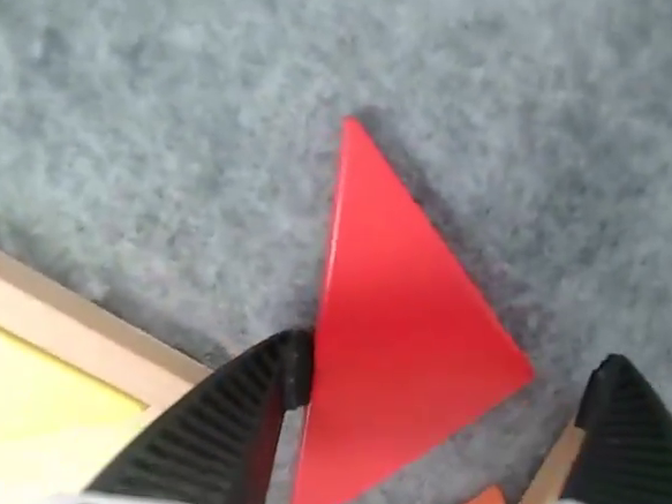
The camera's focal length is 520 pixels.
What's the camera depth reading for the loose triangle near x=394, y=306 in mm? 109
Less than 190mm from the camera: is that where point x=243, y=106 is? Yep.
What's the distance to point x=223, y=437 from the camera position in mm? 88
